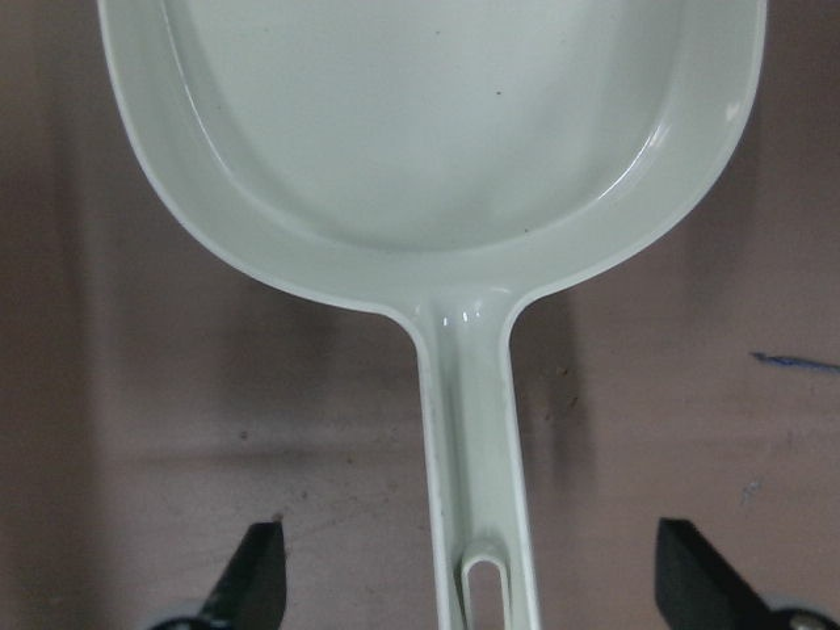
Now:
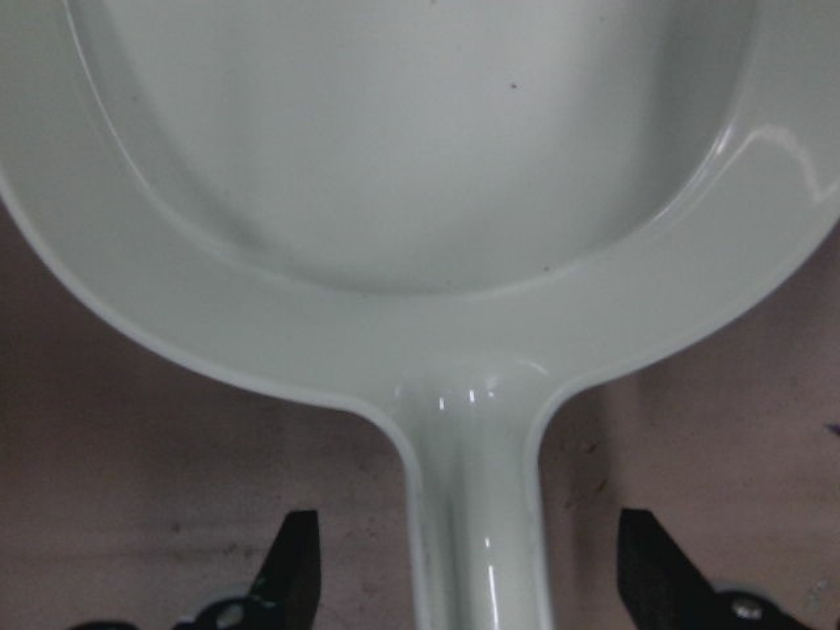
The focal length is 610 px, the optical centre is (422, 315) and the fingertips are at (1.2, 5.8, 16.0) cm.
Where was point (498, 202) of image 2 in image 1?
[488, 181]
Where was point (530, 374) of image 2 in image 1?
[503, 295]
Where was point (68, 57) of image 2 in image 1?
[170, 75]
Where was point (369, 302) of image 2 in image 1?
[393, 257]
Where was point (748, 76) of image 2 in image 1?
[673, 83]
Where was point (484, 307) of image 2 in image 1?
[478, 258]
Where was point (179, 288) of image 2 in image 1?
[255, 242]
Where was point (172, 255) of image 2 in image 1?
[248, 221]
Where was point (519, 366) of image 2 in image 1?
[496, 292]
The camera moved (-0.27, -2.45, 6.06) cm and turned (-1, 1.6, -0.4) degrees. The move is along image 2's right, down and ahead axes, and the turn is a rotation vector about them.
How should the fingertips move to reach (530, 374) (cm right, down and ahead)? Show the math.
In image 1: (503, 295)
Lens distortion: small
With the camera's turn undone = (503, 295) rotated by (1, -1.6, 0.4) degrees = (486, 285)
Shift in y = 285 − 374 = -89 px
Pixels from centre = 285 − 315 = -30 px
Depth = (focal length × move down − pixels from centre × move ahead) ÷ shift = (610 × (-2.45) − (-30) × 6.06) ÷ (-89) = (-1494.5 − (-181.8)) ÷ (-89) = -1312.7 ÷ (-89) = 14.7 cm
Right of the camera = (x − centre x) × depth ÷ focal length = (530 − 422) × 14.7 ÷ 610 = 2.6 cm
Down from the camera = (y − centre y) × depth ÷ focal length = (374 − 315) × 14.7 ÷ 610 = 1.4 cm
From the fingertips = (right, down, depth) − fingertips = (2.6, 1.4, 14.7) − (1.2, 5.8, 16.0) = (1.4, -4.4, -1.3) cm
Between the fingers? no
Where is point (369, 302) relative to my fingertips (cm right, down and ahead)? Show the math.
In image 1: (393, 257)
Lens distortion: small
With the camera's turn undone = (393, 257) rotated by (1, -1.6, 0.4) degrees = (376, 246)
Shift in y = 246 − 302 = -56 px
Pixels from centre = 246 − 315 = -69 px
Depth = (focal length × move down − pixels from centre × move ahead) ÷ shift = (610 × (-2.45) − (-69) × 6.06) ÷ (-56) = (-1494.5 − (-418.14)) ÷ (-56) = -1076.36 ÷ (-56) = 19.2 cm
Right of the camera = (x − centre x) × depth ÷ focal length = (369 − 422) × 19.2 ÷ 610 = -1.7 cm
Down from the camera = (y − centre y) × depth ÷ focal length = (302 − 315) × 19.2 ÷ 610 = -0.4 cm
From the fingertips = (right, down, depth) − fingertips = (-1.7, -0.4, 19.2) − (1.2, 5.8, 16.0) = (-2.9, -6.2, 3.2) cm
Between the fingers? no
